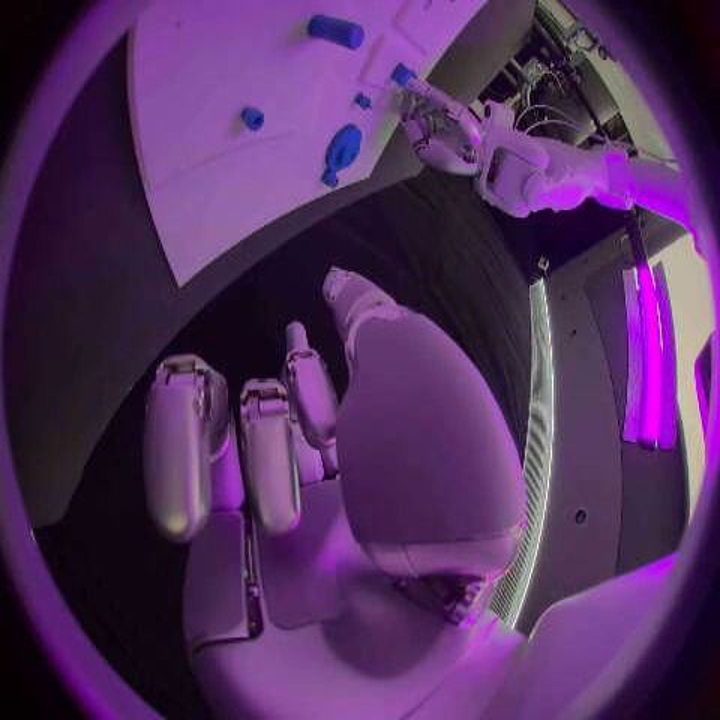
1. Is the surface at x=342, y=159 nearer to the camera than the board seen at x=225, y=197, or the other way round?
the board seen at x=225, y=197
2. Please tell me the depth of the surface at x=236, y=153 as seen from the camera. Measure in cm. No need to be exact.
about 12 cm
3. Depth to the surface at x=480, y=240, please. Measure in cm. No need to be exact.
about 141 cm
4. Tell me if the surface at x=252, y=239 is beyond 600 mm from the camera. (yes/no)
no
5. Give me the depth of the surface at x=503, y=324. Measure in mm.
about 1249 mm
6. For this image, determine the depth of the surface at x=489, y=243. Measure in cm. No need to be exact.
about 151 cm
